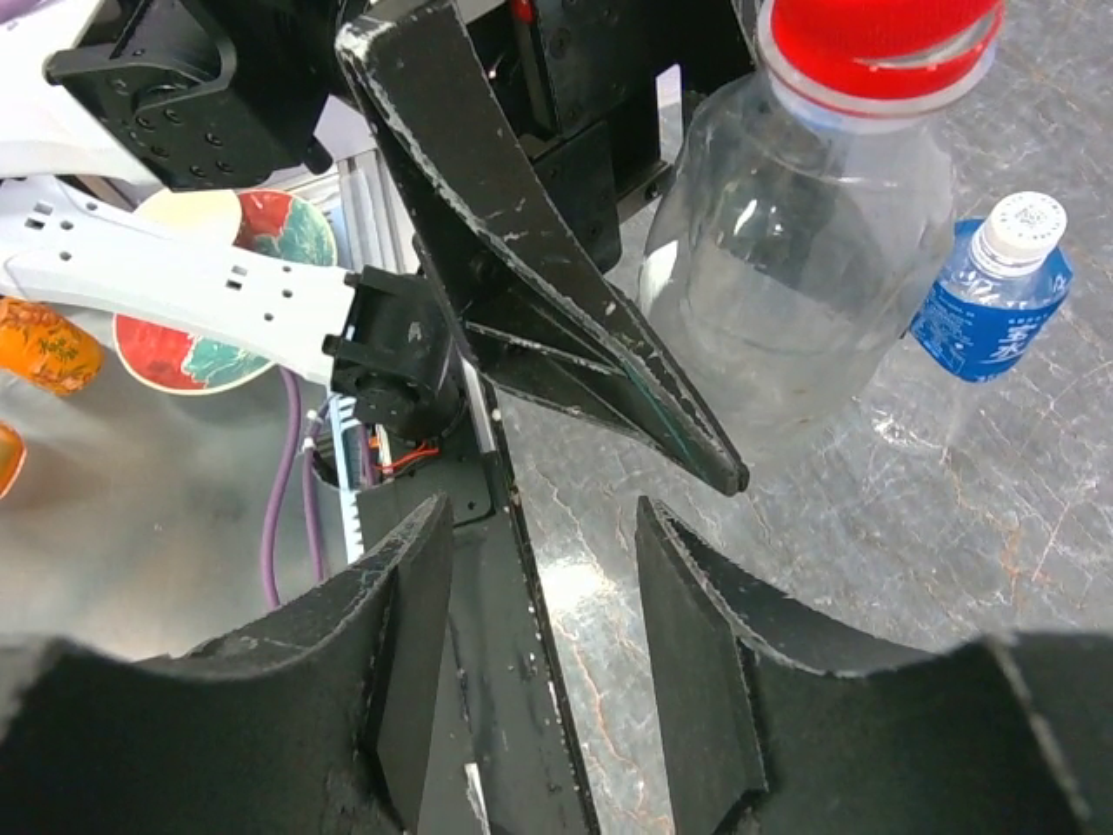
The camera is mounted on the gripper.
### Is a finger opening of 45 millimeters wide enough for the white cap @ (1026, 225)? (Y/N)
Y

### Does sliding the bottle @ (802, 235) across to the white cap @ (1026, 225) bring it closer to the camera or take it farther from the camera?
farther

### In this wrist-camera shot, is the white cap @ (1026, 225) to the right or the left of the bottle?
right

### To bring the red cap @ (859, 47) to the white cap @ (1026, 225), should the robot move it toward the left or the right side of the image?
right

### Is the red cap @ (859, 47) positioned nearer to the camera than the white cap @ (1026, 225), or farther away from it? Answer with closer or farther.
closer

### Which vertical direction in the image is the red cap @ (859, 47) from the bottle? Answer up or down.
up

